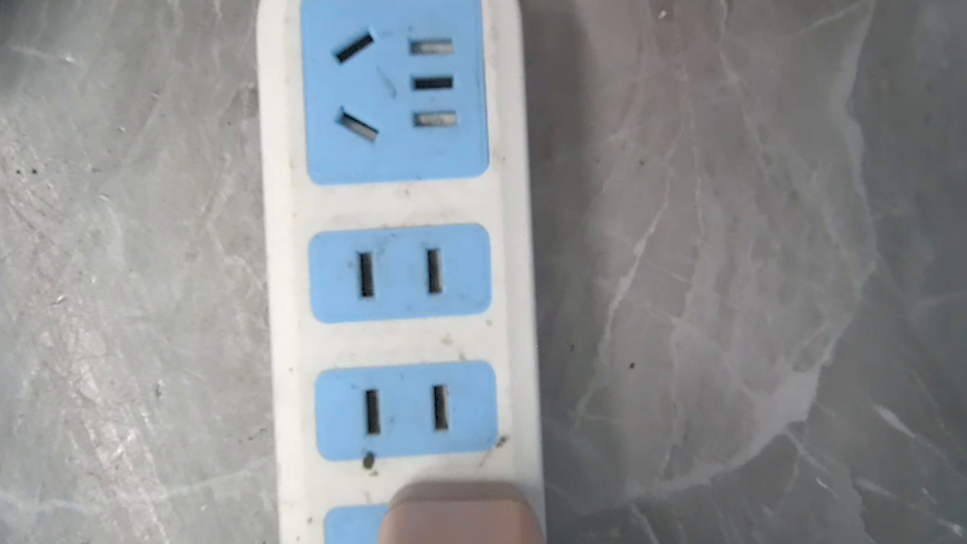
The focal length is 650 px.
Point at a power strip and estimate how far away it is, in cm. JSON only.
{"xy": [389, 12], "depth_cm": 12.1}
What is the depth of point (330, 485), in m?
0.121
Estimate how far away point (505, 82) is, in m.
0.123
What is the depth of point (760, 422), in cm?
15.4
